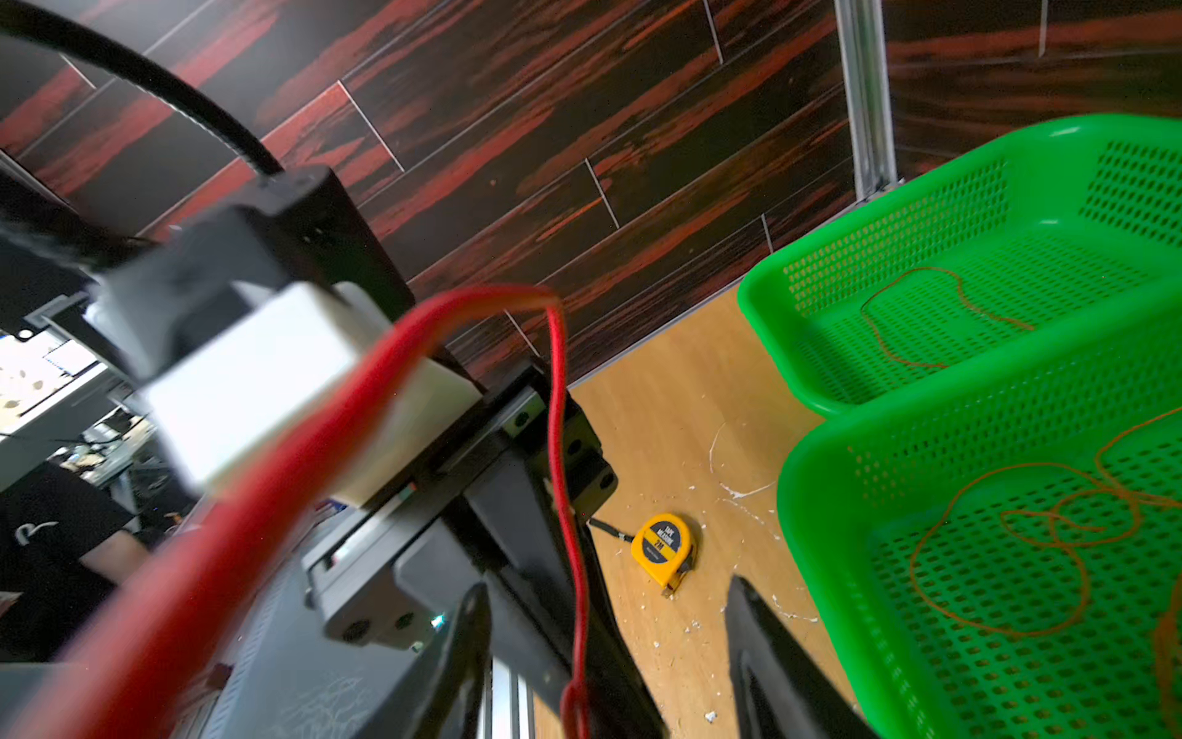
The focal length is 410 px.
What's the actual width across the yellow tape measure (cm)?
5.4 cm.
